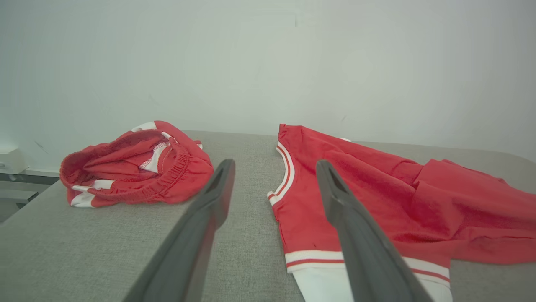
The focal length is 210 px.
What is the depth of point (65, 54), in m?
0.562
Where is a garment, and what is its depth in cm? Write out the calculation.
Pixel: (149, 168)
Edge pixels: (60, 167), (209, 159)
Apparent size = sqrt((209 - 60)**2 + (167 - 159)**2) = 149 px
Actual size ~ 19.4 cm
Depth = focal length * actual size / apparent size = 210 * 19.4 / 149 = 27.3 cm
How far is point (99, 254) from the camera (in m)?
0.202
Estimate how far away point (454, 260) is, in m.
0.208
